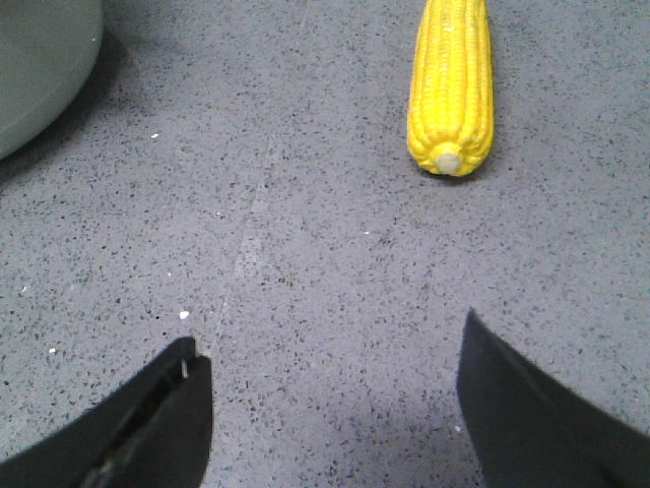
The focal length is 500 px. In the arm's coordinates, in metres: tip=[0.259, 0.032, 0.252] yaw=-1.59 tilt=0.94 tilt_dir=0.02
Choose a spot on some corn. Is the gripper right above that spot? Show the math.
Corn: at (450, 106)
Going straight down, the gripper lands at: (354, 465)
Error right in the image ~ 0.064 m
Error up in the image ~ 0.173 m
Image right, in the arm's axes = (cos(yaw), sin(yaw)) = (cos(-1.59), sin(-1.59)) = (-0.019, -1.000)
Image up, in the arm's axes = (-sin(yaw), cos(yaw)) = (1.000, -0.019)
Move = error right * image right + error up * image up = 0.064 * (-0.019, -1.000) + 0.173 * (1.000, -0.019) = (0.172, -0.067) m
Target = tip + move = (0.259, 0.032) + (0.172, -0.067) = (0.431, -0.035) m
Distance to move = sqrt(0.172**2 + (-0.067)**2) = 0.185 m
Lined up (within 0.02 m)? 0.185 >= 0.02, so no
